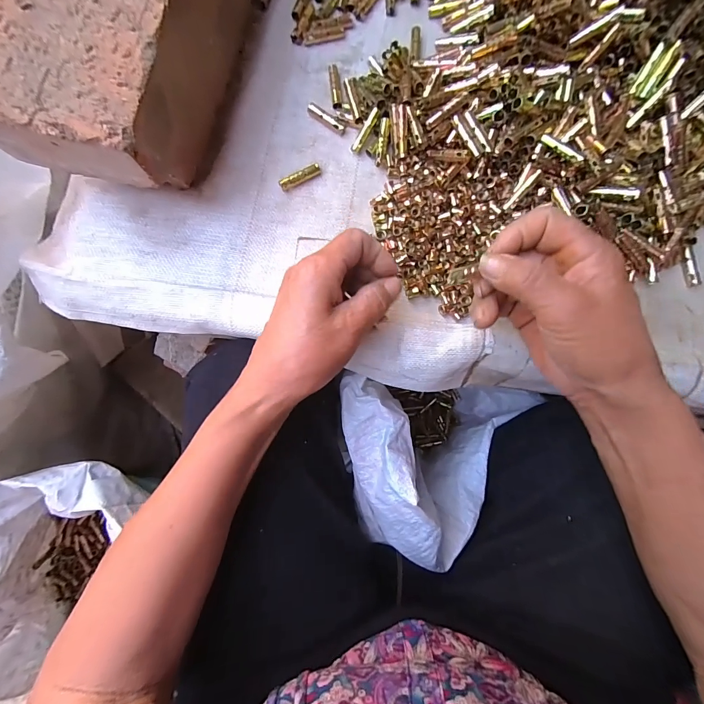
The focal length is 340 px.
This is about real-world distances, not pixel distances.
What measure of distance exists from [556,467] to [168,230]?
0.43 m

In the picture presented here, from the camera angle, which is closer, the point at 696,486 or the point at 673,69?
the point at 696,486

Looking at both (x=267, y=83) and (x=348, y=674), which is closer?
(x=348, y=674)

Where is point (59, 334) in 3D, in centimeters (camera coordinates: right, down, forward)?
(-40.0, -2.4, 46.7)

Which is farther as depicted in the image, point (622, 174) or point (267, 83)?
point (267, 83)

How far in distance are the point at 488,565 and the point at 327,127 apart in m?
0.46

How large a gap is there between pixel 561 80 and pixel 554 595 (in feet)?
1.52

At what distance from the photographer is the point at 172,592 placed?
0.21 metres

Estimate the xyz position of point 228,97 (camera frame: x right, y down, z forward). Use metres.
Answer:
(-0.116, -0.239, 0.320)

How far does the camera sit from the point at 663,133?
295mm

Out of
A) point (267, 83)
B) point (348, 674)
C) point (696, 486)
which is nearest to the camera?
point (696, 486)

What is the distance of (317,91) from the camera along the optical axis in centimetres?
32.8

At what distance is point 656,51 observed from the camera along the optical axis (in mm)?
294

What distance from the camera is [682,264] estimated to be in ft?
1.01

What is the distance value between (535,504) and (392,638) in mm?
185

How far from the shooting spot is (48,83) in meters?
0.21

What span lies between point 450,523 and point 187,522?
33.6 centimetres

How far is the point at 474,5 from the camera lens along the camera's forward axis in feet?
1.05

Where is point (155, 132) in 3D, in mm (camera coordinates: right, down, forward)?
(-135, -151, 234)

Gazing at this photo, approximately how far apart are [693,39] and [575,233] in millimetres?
262

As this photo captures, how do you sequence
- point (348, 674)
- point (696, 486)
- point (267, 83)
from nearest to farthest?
point (696, 486)
point (348, 674)
point (267, 83)

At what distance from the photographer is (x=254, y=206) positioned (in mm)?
309

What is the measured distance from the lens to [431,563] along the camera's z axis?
372mm
